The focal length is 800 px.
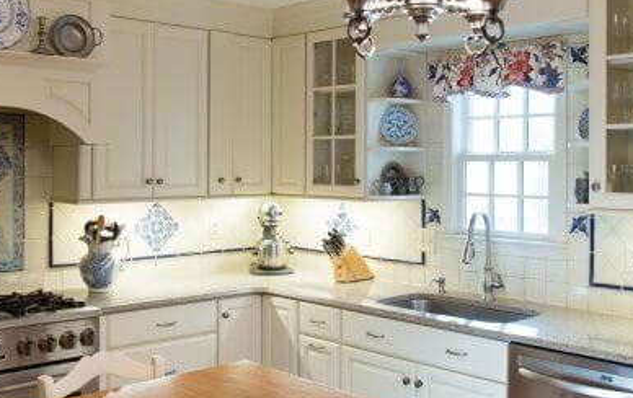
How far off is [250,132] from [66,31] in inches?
49.2

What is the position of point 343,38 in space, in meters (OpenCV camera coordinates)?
(0.15, -0.86, 4.27)

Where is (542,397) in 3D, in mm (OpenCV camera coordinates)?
(835, 732, 2910)

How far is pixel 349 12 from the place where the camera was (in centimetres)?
148

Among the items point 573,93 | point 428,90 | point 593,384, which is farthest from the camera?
point 428,90

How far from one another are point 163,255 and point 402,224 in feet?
4.43

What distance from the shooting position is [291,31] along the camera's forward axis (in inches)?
179

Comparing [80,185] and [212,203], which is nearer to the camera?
[80,185]

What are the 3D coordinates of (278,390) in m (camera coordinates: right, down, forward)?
(-0.10, 0.53, 2.18)

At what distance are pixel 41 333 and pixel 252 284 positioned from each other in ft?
4.02

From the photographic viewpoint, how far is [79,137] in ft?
12.1

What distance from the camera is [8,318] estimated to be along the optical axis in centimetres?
331

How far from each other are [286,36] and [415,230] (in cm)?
134

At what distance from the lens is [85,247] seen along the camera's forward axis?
413cm

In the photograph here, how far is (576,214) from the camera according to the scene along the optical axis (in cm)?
354

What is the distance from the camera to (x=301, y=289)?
4.12 metres

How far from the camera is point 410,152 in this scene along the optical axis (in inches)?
169

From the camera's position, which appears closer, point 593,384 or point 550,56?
point 593,384

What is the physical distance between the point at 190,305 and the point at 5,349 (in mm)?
932

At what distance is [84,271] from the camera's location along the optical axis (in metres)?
3.88

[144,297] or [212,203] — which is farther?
[212,203]

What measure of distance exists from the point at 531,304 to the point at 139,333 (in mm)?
1824

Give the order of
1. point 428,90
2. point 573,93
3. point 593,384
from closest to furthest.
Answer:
point 593,384, point 573,93, point 428,90
